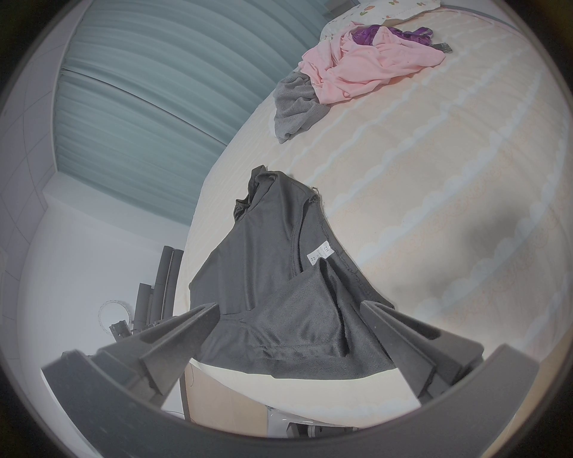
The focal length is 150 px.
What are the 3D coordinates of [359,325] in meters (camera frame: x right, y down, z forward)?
(0.067, 0.088, 0.120)

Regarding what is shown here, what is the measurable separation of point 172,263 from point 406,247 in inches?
102.57

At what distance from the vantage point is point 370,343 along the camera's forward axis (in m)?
0.107

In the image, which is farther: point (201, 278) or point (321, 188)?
point (201, 278)

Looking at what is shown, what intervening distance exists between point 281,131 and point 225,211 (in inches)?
12.59

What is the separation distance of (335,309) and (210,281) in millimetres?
382

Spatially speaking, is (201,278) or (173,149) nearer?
(201,278)

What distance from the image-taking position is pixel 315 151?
0.879 feet

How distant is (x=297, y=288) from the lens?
7.05 inches

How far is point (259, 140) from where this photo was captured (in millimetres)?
537

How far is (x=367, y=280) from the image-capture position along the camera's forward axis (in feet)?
0.460

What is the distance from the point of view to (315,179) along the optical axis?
241 mm

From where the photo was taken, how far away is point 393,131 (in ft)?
0.530

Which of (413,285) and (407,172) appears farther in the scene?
(407,172)

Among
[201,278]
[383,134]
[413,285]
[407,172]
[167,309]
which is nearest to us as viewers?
[413,285]

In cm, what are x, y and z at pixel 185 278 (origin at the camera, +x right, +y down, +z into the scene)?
(-53.2, 25.6, 70.5)

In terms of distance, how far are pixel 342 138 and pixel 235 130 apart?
4.911ft

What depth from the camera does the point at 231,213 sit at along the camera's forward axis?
46.0cm

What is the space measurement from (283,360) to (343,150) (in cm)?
30.8

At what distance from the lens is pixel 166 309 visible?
1.608 m

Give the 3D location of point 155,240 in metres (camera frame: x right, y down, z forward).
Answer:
(-2.064, 0.182, 1.991)

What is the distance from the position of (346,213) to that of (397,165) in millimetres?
86

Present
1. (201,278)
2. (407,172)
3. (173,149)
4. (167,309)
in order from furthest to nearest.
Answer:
(167,309) > (173,149) > (201,278) > (407,172)
